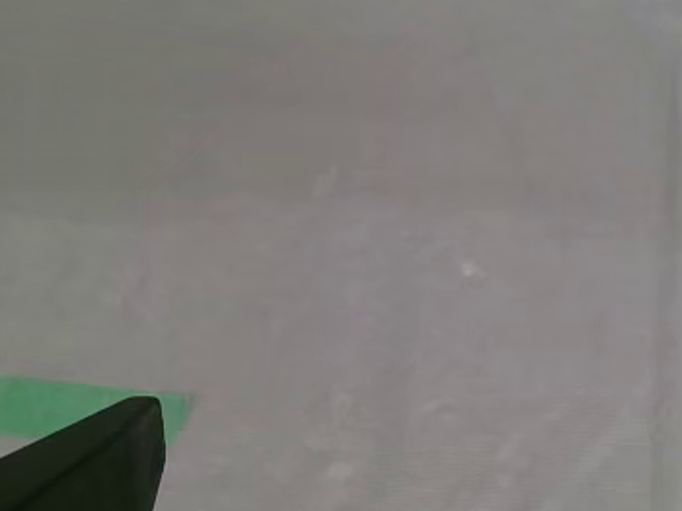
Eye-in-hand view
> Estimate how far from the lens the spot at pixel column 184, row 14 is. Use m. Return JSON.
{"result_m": 0.282}
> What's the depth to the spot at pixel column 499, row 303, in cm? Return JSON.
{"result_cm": 26.0}
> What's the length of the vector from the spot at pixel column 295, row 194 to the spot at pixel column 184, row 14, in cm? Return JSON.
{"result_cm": 7.9}
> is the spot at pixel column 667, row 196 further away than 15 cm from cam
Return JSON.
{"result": true}
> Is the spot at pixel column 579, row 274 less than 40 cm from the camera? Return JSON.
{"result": true}
